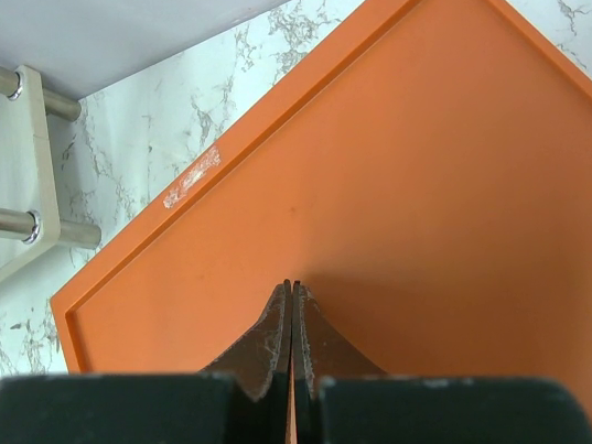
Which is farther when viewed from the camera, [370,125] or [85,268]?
[85,268]

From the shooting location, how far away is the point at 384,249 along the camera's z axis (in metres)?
0.142

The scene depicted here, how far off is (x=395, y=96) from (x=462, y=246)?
56mm

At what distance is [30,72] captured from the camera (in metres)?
0.440

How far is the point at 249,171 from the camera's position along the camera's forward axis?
17.3 centimetres

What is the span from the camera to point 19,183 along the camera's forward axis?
16.00 inches

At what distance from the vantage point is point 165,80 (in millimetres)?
426

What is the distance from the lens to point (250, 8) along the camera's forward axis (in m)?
0.377

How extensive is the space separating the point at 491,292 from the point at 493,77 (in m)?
0.066

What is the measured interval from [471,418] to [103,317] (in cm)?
19.9

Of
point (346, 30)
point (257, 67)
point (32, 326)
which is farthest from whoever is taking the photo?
point (32, 326)

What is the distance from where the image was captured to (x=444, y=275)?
132 mm

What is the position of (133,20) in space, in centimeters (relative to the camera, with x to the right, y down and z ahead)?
(-14.4, -17.9, 38.7)

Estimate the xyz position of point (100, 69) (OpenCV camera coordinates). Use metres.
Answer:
(-0.201, -0.156, 0.448)

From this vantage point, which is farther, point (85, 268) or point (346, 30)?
point (85, 268)

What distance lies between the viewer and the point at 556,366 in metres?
0.113

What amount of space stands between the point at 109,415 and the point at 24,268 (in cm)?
54.8

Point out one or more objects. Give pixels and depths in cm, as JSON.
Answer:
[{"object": "white two-tier shelf", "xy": [15, 180], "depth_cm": 41.1}]
